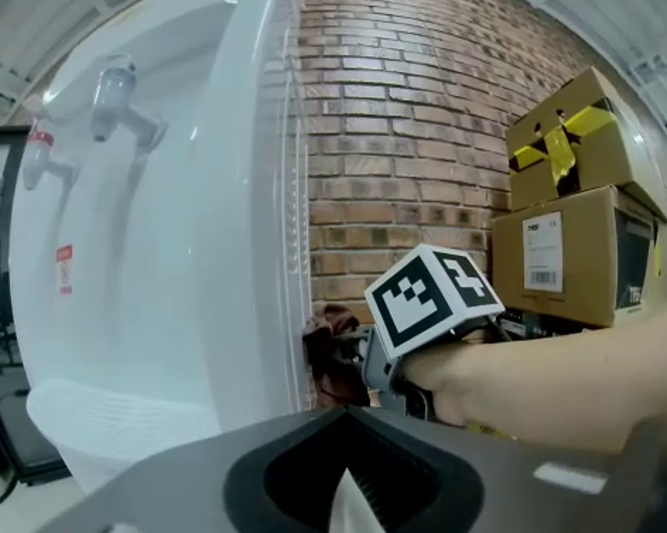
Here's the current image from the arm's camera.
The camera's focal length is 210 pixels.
distance from camera to the spot at <389, 149>? Report lengths in inches. Answer in a sentence.

Along the camera's viewing axis, the spot at <389, 149> is 20 inches out.

the spot at <175, 376> or the spot at <440, 212> nearer to camera
Answer in a sentence.

Of the spot at <175, 376> and the spot at <440, 212>, the camera is closer to the spot at <175, 376>.

farther from camera: the spot at <400, 184> or the spot at <493, 320>? Answer in a sentence.

Between the spot at <400, 184> and the spot at <493, 320>, the one lying at greater depth is the spot at <400, 184>.

What is the depth value of the spot at <280, 209>? Report lengths in inches. Answer in a sentence.

Along the camera's viewing axis, the spot at <280, 209> is 6 inches out.

Could you check if the spot at <389, 123> is closer to the camera than 30 inches? Answer yes or no.

yes

